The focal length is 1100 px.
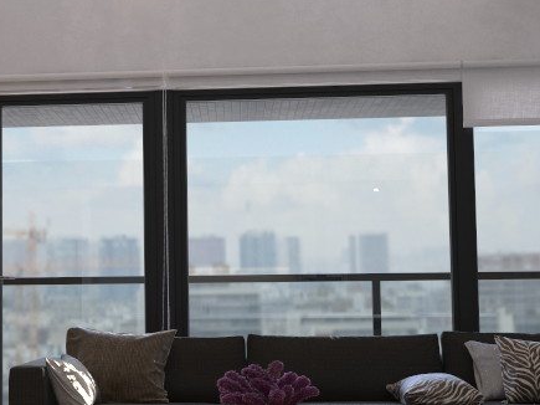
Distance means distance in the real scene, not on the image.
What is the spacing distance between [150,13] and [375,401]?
247 cm

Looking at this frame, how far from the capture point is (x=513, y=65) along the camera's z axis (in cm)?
618

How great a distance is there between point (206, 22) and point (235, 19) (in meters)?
0.16

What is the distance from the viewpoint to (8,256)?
20.1 feet

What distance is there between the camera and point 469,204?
20.3 feet

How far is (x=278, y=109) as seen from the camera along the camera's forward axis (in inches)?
246

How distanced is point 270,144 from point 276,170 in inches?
5.9

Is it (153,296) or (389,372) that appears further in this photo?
(153,296)

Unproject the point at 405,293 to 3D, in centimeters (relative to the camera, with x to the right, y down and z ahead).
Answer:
(73, 50, 618)

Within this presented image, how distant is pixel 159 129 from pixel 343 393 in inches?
70.7

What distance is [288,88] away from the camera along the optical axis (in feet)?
20.4

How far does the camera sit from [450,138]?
20.5ft

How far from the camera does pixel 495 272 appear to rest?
244 inches

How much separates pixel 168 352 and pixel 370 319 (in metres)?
1.26

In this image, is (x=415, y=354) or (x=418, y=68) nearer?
(x=415, y=354)

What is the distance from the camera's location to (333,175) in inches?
245

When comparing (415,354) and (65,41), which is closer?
(415,354)

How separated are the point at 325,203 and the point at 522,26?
1.42 m

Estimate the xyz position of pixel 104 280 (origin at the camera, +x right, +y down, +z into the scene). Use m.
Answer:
(-0.93, 0.44, 6.13)

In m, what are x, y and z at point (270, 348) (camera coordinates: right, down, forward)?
(0.00, 0.73, 5.57)

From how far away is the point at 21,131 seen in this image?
619cm
